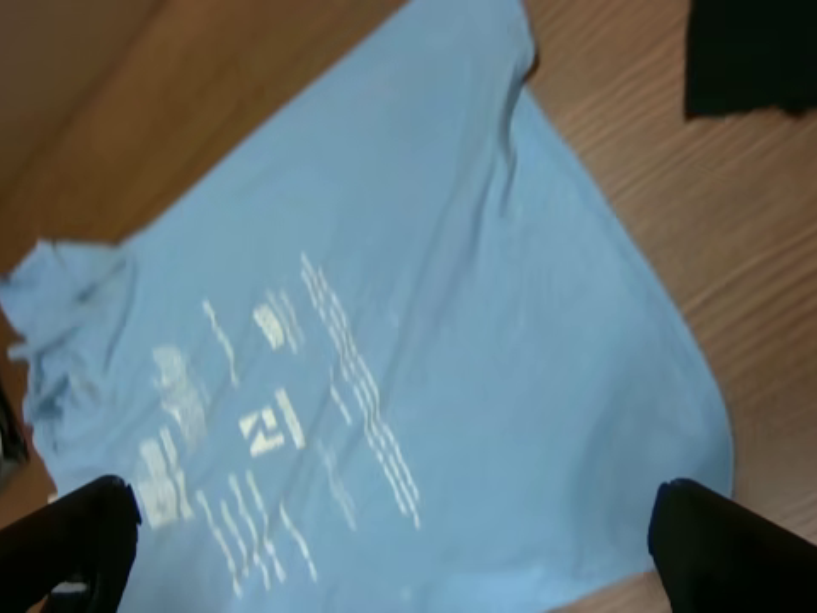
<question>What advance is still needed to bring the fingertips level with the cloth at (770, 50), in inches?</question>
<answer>13.1in</answer>
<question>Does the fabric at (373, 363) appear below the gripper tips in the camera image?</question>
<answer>No</answer>
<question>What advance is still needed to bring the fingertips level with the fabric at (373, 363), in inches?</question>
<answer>13.7in</answer>
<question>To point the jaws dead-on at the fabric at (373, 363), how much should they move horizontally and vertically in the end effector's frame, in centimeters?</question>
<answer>Left 2.0cm; down 17.8cm</answer>
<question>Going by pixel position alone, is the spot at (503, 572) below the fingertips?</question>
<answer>Yes</answer>
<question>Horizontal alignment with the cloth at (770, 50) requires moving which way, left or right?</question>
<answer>Right</answer>
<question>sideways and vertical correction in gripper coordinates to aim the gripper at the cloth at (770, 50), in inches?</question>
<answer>Right 9.8in; up 2.9in</answer>
